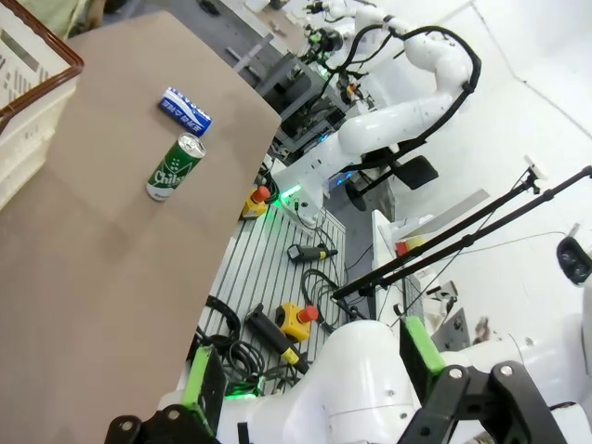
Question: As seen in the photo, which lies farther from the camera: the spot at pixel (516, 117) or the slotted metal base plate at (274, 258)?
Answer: spot at pixel (516, 117)

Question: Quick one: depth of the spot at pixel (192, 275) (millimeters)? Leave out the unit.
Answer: 600

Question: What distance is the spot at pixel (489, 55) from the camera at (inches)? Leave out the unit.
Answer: 103.3

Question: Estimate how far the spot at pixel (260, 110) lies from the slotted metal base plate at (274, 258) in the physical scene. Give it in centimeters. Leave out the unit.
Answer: 63.2

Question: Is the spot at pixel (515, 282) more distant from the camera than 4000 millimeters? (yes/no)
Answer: No.

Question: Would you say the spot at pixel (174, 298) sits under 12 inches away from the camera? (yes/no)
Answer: No.

